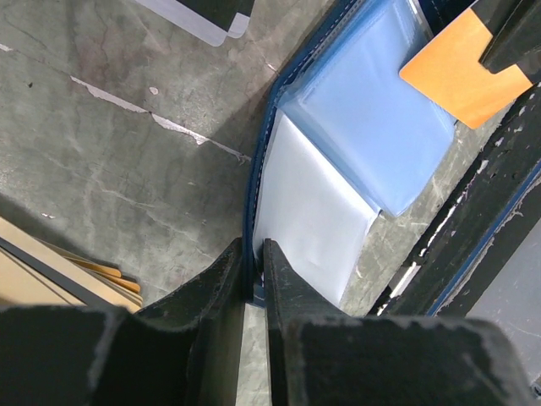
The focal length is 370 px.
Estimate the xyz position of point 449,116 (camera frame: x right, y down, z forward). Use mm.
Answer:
(91, -44, 185)

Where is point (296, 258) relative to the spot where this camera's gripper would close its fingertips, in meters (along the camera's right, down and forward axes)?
(0.019, 0.009, 0.031)

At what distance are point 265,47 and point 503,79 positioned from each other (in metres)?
0.120

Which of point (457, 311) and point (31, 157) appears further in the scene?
point (457, 311)

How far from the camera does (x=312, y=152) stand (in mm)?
160

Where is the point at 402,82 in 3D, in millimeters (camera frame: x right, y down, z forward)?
(59, -53, 161)

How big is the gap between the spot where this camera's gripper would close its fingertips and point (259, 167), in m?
0.035

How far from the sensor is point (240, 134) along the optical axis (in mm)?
150

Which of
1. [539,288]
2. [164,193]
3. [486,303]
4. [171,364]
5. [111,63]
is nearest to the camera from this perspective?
[171,364]

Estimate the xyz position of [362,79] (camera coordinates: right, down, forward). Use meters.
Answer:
(0.038, -0.051, 0.150)

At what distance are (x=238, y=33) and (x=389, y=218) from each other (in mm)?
143

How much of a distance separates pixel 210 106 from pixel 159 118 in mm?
20

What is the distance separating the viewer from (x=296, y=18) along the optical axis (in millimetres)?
139

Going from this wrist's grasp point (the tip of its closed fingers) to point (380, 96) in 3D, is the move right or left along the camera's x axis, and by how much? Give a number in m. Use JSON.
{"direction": "right", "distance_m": 0.054}

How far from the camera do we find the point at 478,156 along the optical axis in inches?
9.22

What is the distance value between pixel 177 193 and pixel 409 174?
116mm

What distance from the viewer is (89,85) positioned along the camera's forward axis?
11.8 centimetres

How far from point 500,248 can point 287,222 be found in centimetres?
22.0

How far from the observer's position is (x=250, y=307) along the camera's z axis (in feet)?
0.659

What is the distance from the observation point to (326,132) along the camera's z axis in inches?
6.02

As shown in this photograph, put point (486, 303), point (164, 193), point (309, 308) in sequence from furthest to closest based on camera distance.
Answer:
point (486, 303) → point (164, 193) → point (309, 308)

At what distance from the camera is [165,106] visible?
132 millimetres

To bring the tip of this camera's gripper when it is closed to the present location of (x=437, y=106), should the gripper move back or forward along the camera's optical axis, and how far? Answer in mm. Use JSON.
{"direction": "forward", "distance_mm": 28}

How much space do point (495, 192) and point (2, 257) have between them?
0.287 meters

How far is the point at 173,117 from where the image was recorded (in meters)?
0.135

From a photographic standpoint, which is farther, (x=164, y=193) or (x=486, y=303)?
(x=486, y=303)

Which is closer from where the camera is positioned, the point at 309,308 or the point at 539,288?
the point at 309,308
